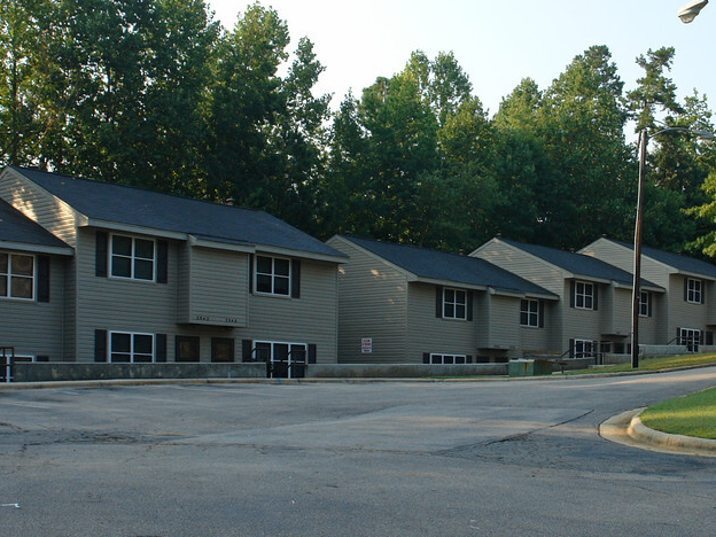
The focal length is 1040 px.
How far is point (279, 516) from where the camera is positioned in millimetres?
8313

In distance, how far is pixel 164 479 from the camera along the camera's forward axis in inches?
410

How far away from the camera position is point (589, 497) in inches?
372

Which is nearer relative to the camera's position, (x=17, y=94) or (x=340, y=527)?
(x=340, y=527)

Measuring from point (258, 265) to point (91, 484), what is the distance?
31751 mm

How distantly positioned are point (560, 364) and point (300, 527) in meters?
36.3

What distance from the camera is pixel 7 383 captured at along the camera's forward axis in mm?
25065

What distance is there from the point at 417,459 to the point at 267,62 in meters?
55.1

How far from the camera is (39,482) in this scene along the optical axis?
10.2 m

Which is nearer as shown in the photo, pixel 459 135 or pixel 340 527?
pixel 340 527

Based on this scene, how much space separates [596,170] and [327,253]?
40202 mm

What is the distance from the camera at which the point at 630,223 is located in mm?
77113

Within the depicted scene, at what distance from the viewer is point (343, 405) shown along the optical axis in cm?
2038

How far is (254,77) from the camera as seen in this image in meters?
64.0

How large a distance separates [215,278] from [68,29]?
86.2 feet

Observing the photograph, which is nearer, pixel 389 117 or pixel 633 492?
pixel 633 492

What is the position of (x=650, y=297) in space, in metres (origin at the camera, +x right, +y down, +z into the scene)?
(16.82, 1.72, 58.88)

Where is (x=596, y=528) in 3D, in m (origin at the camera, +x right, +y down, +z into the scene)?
(1.82, 1.99, 7.90)

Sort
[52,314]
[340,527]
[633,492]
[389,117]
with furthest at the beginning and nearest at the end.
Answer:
[389,117], [52,314], [633,492], [340,527]

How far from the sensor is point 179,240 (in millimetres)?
38402

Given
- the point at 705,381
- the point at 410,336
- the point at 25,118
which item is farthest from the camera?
the point at 25,118

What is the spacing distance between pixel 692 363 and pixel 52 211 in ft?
75.9

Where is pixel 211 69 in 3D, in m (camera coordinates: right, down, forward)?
(-8.90, -12.27, 65.53)
